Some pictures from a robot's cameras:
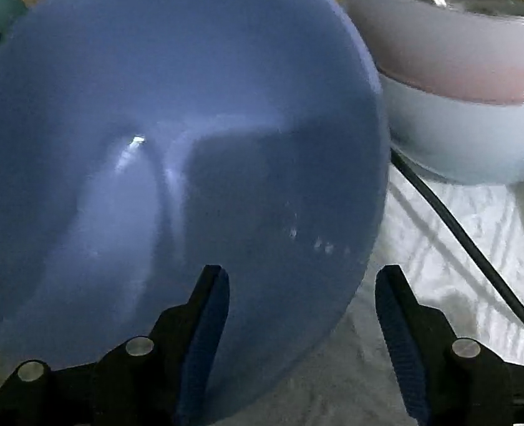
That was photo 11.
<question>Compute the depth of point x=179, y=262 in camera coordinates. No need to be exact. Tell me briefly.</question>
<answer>16 cm, roughly.</answer>
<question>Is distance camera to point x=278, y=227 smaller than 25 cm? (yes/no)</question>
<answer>Yes.</answer>
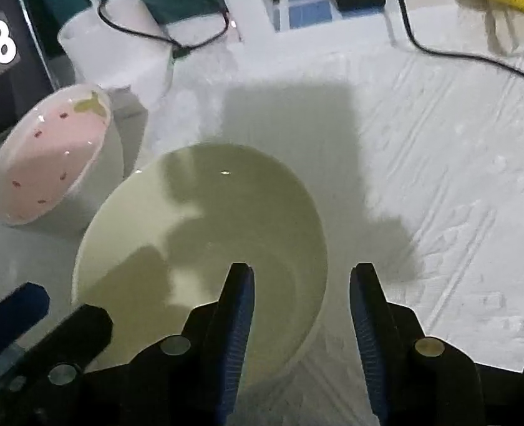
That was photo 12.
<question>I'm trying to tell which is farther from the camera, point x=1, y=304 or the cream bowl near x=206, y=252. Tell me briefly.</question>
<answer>The cream bowl near x=206, y=252 is farther.</answer>
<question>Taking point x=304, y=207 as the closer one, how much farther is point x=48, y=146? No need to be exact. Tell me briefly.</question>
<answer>Roughly 13 cm.</answer>
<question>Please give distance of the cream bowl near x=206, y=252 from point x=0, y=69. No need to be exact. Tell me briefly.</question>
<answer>Just about 30 cm.</answer>
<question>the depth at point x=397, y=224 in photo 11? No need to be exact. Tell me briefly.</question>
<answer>Close to 14 cm.</answer>
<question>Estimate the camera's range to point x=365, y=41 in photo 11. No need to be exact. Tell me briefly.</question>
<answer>Somewhere near 10 cm.</answer>
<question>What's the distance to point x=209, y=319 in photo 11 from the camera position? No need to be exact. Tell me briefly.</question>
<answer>9 cm, roughly.</answer>
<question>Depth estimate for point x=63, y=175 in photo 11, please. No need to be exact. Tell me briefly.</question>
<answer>The depth is 17 cm.</answer>
